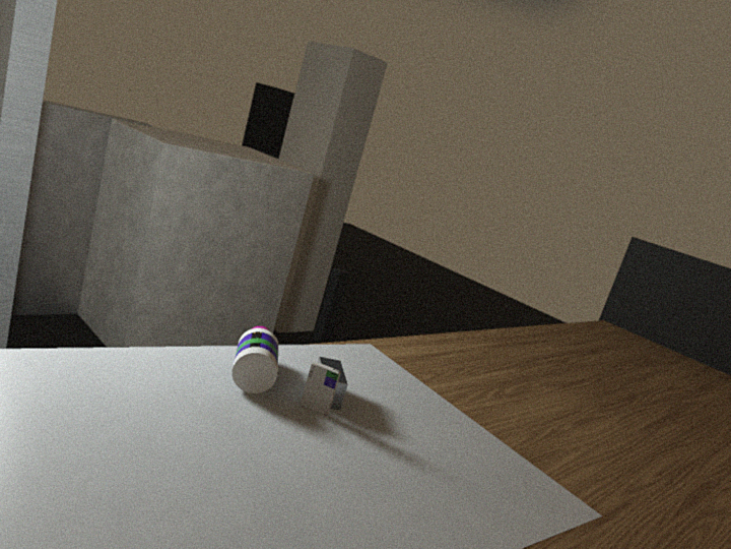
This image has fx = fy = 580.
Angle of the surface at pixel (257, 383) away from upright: 0°
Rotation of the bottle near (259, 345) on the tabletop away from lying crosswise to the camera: 83°
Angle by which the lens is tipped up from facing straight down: 77°
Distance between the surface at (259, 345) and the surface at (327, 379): 0.085 metres
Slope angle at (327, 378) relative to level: 90°
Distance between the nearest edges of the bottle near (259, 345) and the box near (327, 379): 0.032 metres
